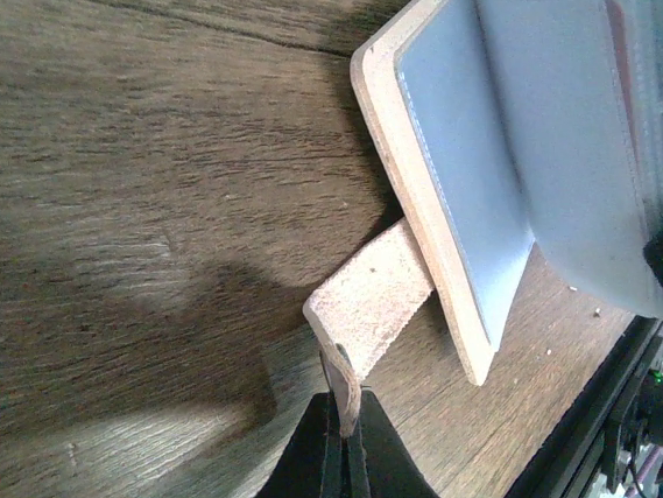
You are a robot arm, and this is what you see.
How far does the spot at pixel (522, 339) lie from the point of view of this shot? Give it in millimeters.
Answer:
Approximately 196 millimeters
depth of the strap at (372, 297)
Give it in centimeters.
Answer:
Approximately 10.6 centimeters
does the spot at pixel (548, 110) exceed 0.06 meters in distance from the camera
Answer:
Yes
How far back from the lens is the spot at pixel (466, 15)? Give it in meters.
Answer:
Approximately 0.108 meters
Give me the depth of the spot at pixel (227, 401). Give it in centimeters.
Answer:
Approximately 8.6 centimeters
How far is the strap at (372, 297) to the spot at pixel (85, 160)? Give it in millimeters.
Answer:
Approximately 65 millimeters
